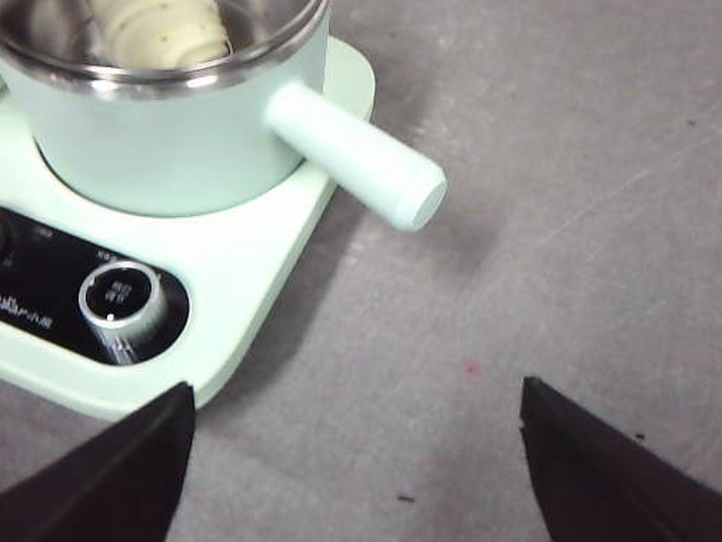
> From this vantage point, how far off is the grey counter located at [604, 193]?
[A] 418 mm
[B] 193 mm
A
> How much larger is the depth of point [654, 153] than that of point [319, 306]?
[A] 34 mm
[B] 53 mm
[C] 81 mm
C
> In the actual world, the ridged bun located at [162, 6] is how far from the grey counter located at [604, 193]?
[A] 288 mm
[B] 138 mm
A
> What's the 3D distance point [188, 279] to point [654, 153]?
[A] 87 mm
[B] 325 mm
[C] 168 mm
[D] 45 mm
B
